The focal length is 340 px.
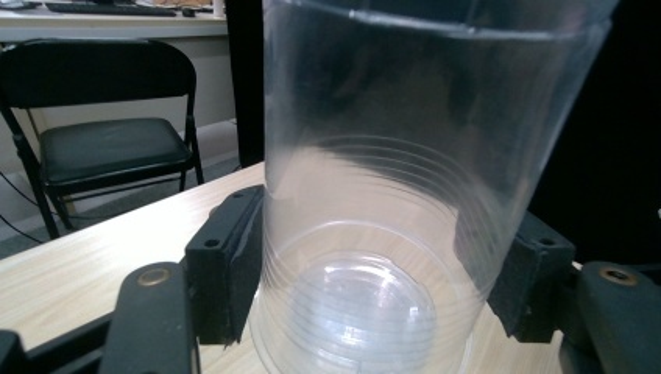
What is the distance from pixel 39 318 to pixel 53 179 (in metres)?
0.757

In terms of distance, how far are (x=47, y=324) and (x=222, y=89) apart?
1.543 m

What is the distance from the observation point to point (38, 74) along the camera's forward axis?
76.3 centimetres

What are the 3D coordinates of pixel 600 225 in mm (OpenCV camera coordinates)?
(517, 72, 642)

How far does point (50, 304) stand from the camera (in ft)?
0.991

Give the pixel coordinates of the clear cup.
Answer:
(390, 194)

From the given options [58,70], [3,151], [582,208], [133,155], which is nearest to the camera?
[582,208]

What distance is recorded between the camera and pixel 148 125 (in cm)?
118.2

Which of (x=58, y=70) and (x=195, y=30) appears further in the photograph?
(x=195, y=30)

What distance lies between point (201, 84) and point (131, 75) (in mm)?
743

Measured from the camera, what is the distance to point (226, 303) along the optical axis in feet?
0.233

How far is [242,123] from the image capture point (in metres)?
1.431

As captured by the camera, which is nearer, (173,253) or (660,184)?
(173,253)

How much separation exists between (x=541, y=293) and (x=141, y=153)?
112.9cm

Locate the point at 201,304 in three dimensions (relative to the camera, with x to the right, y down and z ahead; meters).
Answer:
(-0.027, 0.025, 0.072)

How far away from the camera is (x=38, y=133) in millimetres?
1143

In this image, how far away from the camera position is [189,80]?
96.3cm

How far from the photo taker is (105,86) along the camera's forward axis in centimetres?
85.9
